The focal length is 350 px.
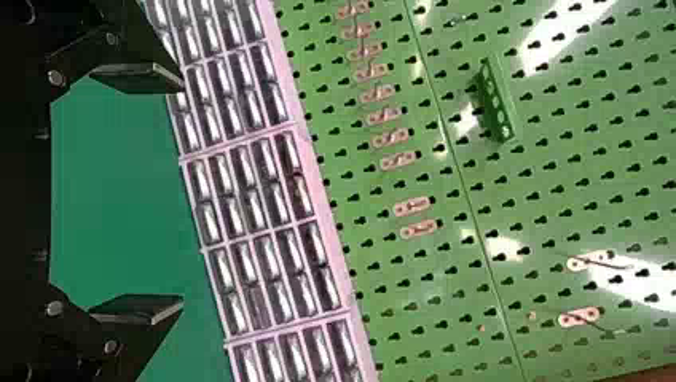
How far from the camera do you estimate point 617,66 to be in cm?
68.1

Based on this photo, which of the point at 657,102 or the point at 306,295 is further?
the point at 657,102

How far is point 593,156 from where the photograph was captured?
677mm

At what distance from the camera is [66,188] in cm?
37.1

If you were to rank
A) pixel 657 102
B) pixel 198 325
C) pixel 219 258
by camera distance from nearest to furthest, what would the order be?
pixel 198 325 → pixel 219 258 → pixel 657 102

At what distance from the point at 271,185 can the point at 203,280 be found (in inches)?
7.82

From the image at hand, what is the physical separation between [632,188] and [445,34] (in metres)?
0.482

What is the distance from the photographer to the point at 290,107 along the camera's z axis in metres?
0.617

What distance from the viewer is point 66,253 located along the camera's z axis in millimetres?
349

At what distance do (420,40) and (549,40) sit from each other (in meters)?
0.261

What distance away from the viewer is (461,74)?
28.16 inches

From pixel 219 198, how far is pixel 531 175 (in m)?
0.605

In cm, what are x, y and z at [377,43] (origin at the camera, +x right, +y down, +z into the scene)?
(8.0, -32.5, 74.0)

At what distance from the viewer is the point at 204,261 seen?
59.7 centimetres

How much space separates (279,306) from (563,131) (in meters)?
0.645

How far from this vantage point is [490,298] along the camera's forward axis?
687 mm

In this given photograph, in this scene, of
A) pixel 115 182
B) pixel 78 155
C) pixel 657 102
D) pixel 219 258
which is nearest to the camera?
pixel 78 155

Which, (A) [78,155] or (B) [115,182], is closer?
(A) [78,155]

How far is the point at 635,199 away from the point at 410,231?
1.438 feet

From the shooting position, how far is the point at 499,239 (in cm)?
69.1

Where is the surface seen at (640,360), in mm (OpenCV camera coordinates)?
(572, 318, 649)

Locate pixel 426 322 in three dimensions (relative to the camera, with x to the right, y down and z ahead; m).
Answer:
(0.177, 0.262, 0.700)

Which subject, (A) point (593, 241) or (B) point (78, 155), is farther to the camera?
(A) point (593, 241)
